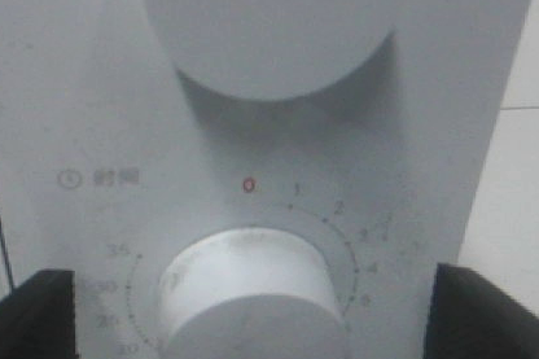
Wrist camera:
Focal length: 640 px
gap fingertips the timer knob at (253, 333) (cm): 0.6
